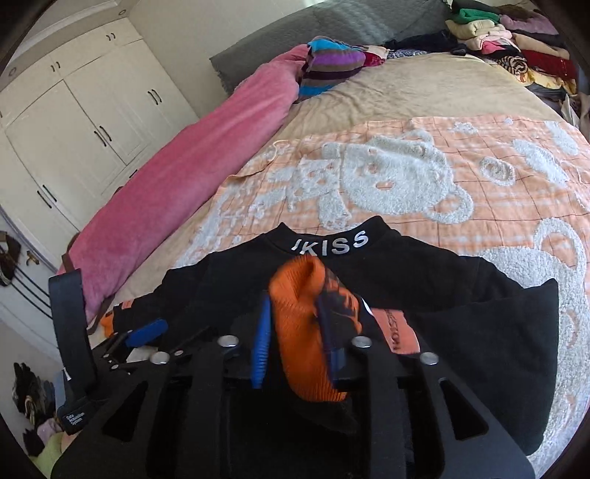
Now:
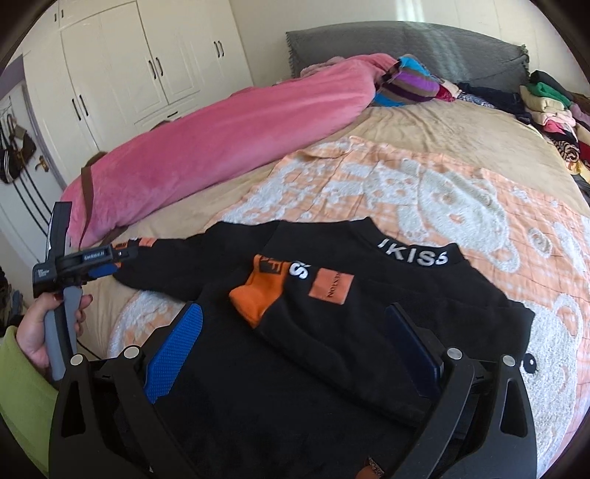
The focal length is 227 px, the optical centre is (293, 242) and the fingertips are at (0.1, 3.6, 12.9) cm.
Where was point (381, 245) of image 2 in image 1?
[294, 247]
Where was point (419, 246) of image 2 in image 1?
[333, 235]
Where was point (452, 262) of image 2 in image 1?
[375, 239]
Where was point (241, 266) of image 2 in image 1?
[188, 305]
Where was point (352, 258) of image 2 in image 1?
[269, 269]
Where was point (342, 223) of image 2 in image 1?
[258, 237]
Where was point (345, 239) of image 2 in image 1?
[262, 252]
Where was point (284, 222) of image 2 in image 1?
[214, 255]
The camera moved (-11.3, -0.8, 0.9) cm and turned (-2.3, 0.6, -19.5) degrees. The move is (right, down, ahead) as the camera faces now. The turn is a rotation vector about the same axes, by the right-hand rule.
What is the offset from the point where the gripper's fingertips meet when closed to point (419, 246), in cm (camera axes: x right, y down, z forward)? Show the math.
In image 1: (333, 235)
Lens distortion: too large to triangulate
Depth by eye ≈ 24.9 cm
Right of the camera ≈ 15.5 cm
Down from the camera ≈ 0.5 cm
Offset = (right, down, depth) − fingertips = (15.5, 0.5, 24.9) − (0.1, 3.6, 12.9) = (15.4, -3.1, 12.0) cm
Between the fingers? no
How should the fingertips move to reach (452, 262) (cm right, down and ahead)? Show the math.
In image 1: (375, 239)
Lens distortion: too large to triangulate
Depth by eye ≈ 22.8 cm
Right of the camera ≈ 19.6 cm
Down from the camera ≈ 2.5 cm
Offset = (right, down, depth) − fingertips = (19.6, 2.5, 22.8) − (0.1, 3.6, 12.9) = (19.5, -1.1, 9.9) cm
Between the fingers? no
